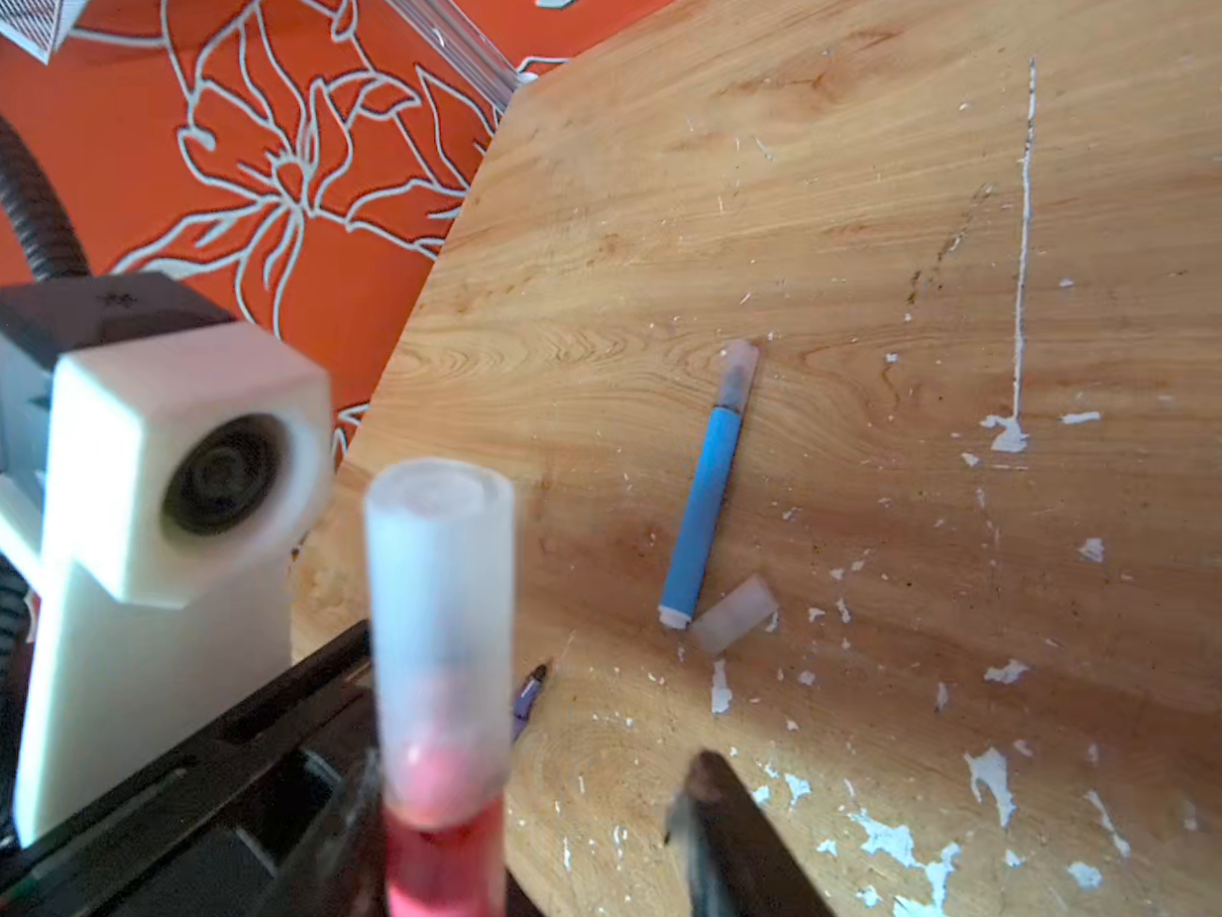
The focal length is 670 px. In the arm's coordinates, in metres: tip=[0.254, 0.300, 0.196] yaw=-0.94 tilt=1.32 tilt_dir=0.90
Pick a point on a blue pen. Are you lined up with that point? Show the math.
Blue pen: pixel (735, 359)
Spot straight below the gripper: (994, 913)
Offset right in the picture ≈ -0.022 m
Offset up in the picture ≈ 0.216 m
Picture right, in the arm's axes = (cos(yaw), sin(yaw)) = (cos(-0.94), sin(-0.94)) = (0.590, -0.808)
Picture up, in the arm's axes = (-sin(yaw), cos(yaw)) = (0.808, 0.590)
Move = offset right × picture right + offset up × picture up = -0.022 × (0.590, -0.808) + 0.216 × (0.808, 0.590) = (0.162, 0.145) m
New position = tip + move = (0.254, 0.300) + (0.162, 0.145) = (0.416, 0.445) m
Length of the move = √(0.162² + 0.145²) = 0.217 m
Lined up (within 0.02 m)? 0.217 ≥ 0.02, so no
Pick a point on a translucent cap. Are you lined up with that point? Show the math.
Translucent cap: pixel (458, 751)
Spot straight below the gripper: (994, 913)
Offset right in the picture ≈ 0.013 m, after correcting for the viewing angle (in raw pixels, the point is left of the landing spot)
Offset up in the picture ≈ -0.003 m
Picture right, in the arm's axes = (cos(yaw), sin(yaw)) = (cos(-0.94), sin(-0.94)) = (0.590, -0.808)
Picture up, in the arm's axes = (-sin(yaw), cos(yaw)) = (0.808, 0.590)
Move = offset right × picture right + offset up × picture up = 0.013 × (0.590, -0.808) + (-0.003) × (0.808, 0.590) = (0.005, -0.012) m
New position = tip + move = (0.254, 0.300) + (0.005, -0.012) = (0.259, 0.288) m
Length of the move = √(0.005² + (-0.012)²) = 0.013 m
Lined up (within 0.02 m)? 0.013 < 0.02, so yes
